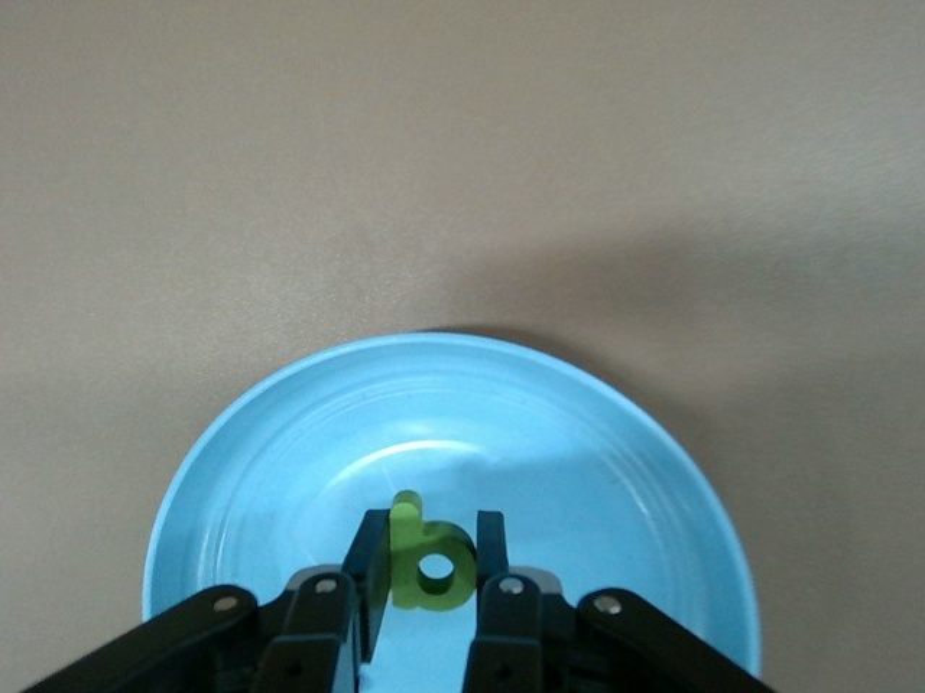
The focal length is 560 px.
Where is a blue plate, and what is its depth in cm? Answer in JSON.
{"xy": [473, 422], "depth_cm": 19.2}
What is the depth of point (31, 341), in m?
0.214
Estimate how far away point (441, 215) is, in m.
0.192
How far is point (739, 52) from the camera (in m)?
0.177
